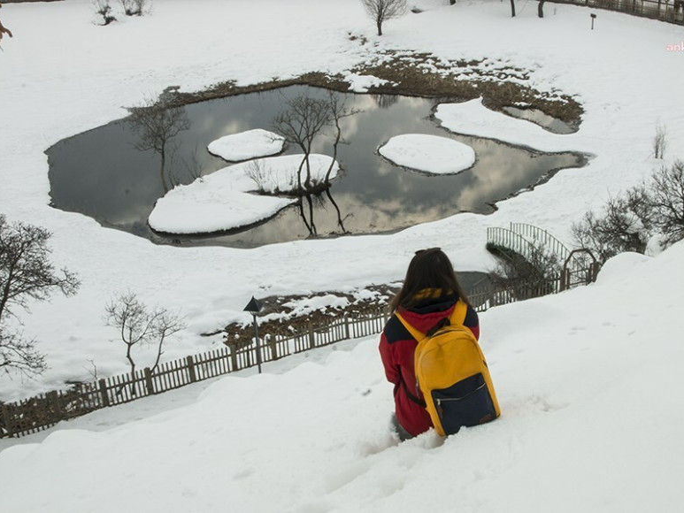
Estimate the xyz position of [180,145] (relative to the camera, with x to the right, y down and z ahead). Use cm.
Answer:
(-775, -532, 3042)

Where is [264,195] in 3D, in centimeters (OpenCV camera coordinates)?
(-309, -241, 2516)

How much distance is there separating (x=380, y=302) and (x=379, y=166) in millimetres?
10787

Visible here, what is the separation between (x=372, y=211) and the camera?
77.8 feet

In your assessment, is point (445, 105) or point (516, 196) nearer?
point (516, 196)

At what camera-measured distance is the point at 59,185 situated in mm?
27298

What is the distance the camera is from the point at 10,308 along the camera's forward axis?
18.6 m

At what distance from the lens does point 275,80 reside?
38082mm

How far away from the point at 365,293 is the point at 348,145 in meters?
12.9

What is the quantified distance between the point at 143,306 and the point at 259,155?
1360 centimetres

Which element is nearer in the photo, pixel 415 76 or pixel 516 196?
pixel 516 196

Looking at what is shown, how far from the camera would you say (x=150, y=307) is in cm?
1786

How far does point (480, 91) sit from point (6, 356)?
2693 cm

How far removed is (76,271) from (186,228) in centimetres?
435

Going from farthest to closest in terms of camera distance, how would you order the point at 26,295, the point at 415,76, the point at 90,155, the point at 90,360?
the point at 415,76 → the point at 90,155 → the point at 26,295 → the point at 90,360

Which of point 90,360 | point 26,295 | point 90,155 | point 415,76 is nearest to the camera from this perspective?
point 90,360

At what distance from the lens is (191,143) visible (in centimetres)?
3057

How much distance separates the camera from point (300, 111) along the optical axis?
93.9ft

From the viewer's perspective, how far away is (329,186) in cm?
2575

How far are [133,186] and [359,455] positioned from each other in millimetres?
24076

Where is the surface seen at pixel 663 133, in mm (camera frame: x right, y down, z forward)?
(12321, -4702, 24003)

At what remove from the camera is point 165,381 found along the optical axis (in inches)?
550

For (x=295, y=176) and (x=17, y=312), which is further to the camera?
(x=295, y=176)
